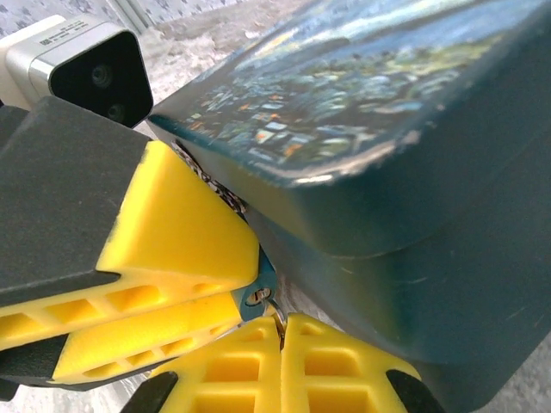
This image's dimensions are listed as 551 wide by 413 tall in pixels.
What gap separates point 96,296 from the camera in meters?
0.068

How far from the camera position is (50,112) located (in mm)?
81

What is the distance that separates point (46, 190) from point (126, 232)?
0.065 feet

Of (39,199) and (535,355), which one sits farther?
(535,355)

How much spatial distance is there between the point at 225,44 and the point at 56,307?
419 millimetres

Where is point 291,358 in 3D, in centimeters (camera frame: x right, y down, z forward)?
(0.3, 3.1, 6.8)

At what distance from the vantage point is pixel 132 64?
13.8 cm

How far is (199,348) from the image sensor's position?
0.241 ft

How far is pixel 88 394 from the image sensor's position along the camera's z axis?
18.8 cm

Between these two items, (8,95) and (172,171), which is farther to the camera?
(8,95)

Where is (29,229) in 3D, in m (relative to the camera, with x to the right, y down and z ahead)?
(-0.047, 0.004, 0.063)

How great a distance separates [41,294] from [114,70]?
103mm

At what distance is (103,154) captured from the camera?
0.249 feet

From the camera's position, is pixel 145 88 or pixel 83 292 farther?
pixel 145 88

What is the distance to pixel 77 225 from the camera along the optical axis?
0.065 meters

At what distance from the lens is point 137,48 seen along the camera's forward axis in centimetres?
13.7

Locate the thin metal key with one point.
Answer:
(276, 316)

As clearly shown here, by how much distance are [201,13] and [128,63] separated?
1.606ft
